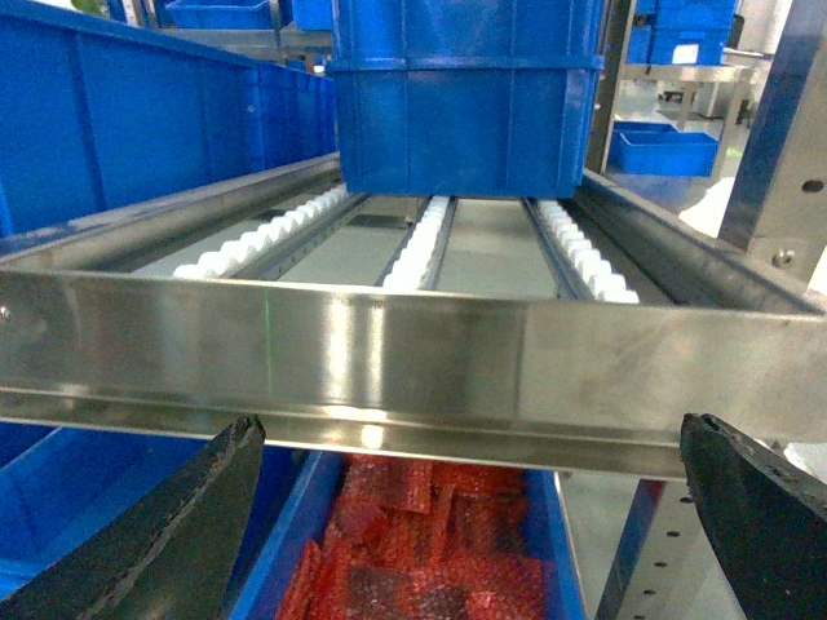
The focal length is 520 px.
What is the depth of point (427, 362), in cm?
26.6
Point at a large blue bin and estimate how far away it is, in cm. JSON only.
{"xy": [467, 97], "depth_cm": 65.7}
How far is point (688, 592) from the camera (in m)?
0.574
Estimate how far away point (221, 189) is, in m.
0.564
